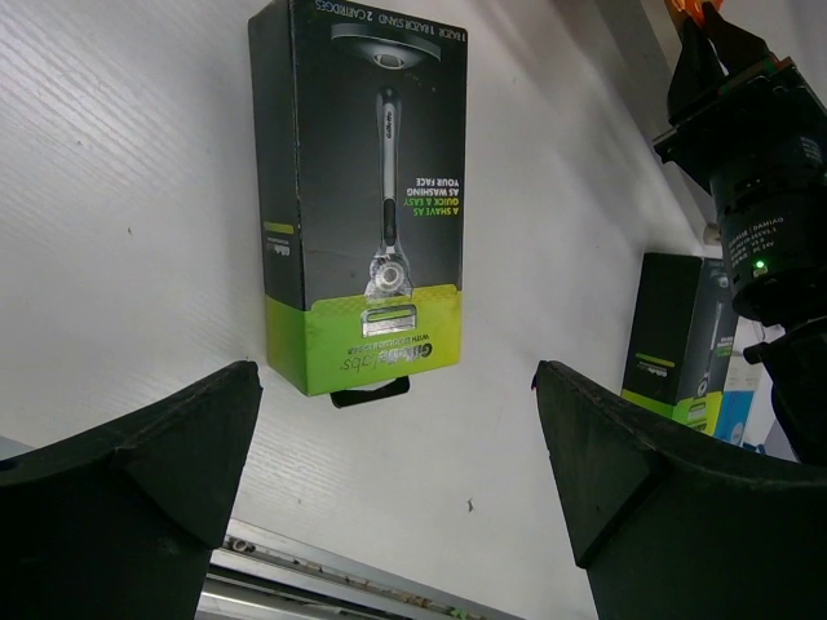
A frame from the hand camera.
Relative to the gripper, how far over to the left or right is the black-and-lime-green box at (685, 326)? Report lengths in millimeters.
245 millimetres right

Is the gripper going to be short of the black-and-lime box at (359, 84) even after moving 80 millimetres in the direction it points? Write 1 for yes and 0 for no.
1

Is my end effector aligned on the black-and-lime box at (359, 84) inside 10 millimetres? Write 1 for yes and 0 for no.
0

